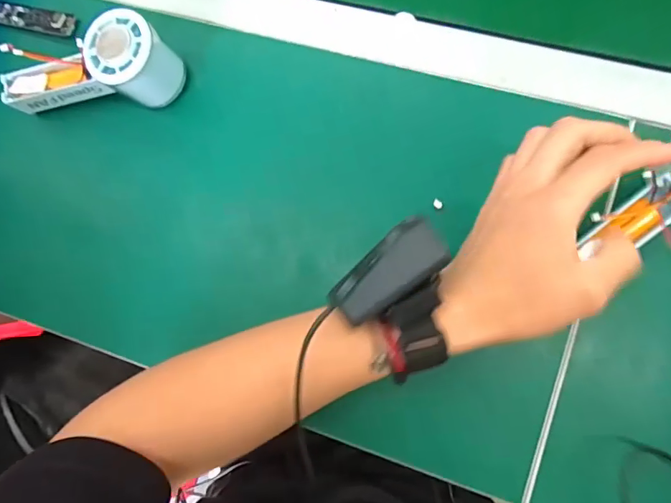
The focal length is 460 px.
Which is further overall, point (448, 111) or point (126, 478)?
point (448, 111)

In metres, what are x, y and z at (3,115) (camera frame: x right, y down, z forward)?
(-0.310, -0.127, 0.416)

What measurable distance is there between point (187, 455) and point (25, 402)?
13.42 inches

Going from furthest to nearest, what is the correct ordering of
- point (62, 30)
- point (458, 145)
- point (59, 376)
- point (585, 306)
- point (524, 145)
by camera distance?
point (59, 376) → point (62, 30) → point (458, 145) → point (524, 145) → point (585, 306)

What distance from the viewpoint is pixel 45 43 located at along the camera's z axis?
40.9 centimetres

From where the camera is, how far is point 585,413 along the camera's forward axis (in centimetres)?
34.0

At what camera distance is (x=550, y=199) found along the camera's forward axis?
0.791 ft

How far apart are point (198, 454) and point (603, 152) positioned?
271 mm

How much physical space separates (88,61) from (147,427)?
0.896ft

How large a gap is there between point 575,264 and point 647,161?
0.07 metres

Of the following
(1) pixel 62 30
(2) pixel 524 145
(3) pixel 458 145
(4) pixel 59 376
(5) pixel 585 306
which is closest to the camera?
(5) pixel 585 306

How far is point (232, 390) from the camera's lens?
0.862 ft

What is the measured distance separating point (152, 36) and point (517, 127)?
28.6 cm

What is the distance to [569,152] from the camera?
255 millimetres

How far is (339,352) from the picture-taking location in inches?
10.48

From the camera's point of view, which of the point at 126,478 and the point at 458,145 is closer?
the point at 126,478

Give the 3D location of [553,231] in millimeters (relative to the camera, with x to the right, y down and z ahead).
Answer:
(112, -10, 238)

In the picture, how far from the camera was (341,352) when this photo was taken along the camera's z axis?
26.7cm

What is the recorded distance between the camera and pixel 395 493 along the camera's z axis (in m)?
0.39

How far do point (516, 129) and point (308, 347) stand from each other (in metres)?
0.24

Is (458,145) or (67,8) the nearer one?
(458,145)

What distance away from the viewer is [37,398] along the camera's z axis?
0.48 meters

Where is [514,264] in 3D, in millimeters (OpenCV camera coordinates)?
(95, 7, 246)
